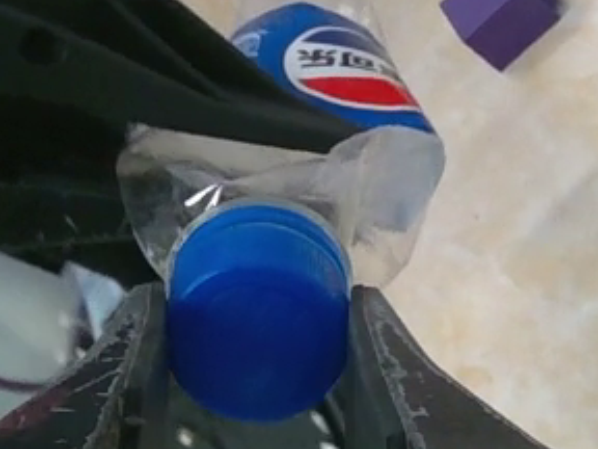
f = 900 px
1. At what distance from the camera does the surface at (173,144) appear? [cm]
20.4
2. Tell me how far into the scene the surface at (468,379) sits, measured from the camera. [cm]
38.1
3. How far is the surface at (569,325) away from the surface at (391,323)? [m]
0.249
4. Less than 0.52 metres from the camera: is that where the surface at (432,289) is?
yes
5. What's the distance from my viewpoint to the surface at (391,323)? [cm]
12.7
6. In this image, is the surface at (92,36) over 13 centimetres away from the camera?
yes
